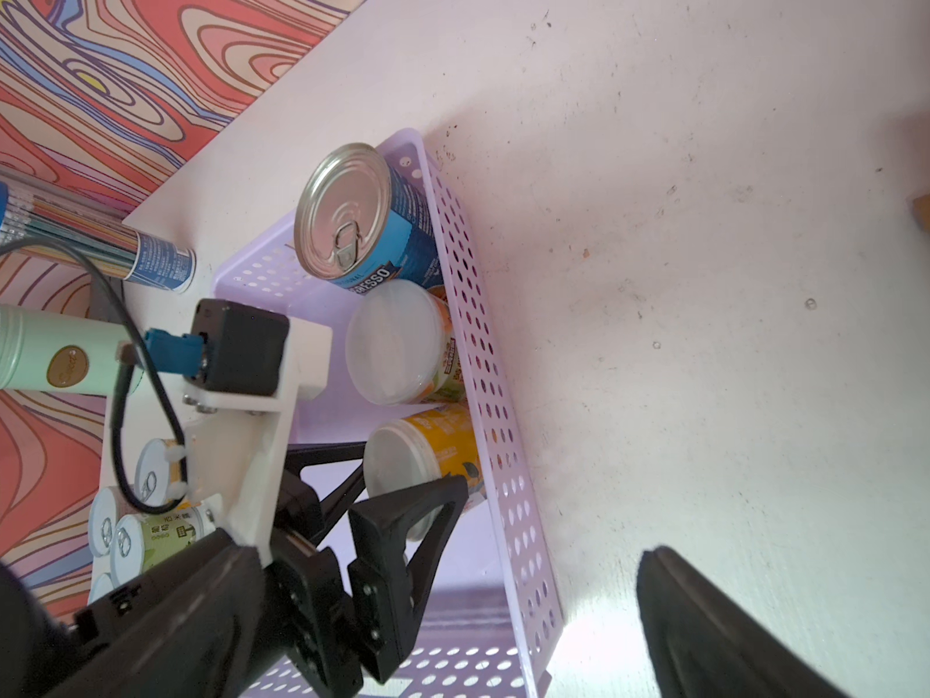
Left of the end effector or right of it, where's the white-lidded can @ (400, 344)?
left
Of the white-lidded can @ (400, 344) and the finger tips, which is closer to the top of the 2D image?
the white-lidded can @ (400, 344)
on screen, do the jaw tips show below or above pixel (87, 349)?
below
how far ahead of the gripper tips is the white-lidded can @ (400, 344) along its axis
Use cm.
16.0 centimeters
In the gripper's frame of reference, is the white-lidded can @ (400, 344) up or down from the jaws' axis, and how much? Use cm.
down 2.0 centimeters
